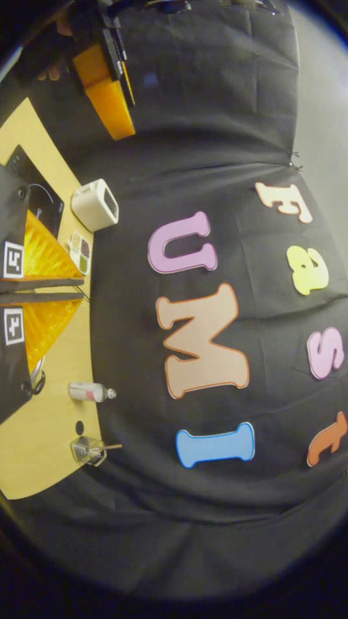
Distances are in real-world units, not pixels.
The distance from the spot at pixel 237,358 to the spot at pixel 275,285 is 318 millimeters.
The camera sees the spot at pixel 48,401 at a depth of 476 millimeters.
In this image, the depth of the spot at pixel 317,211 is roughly 750 millimeters.
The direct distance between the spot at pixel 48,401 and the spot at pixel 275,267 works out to 1002 millimeters.
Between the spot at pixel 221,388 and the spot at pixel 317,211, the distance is 1006 millimeters.
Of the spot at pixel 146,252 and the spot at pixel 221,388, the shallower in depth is the spot at pixel 221,388.
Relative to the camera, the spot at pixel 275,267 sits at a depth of 723 millimeters.
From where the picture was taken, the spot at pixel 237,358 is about 673 millimeters away.
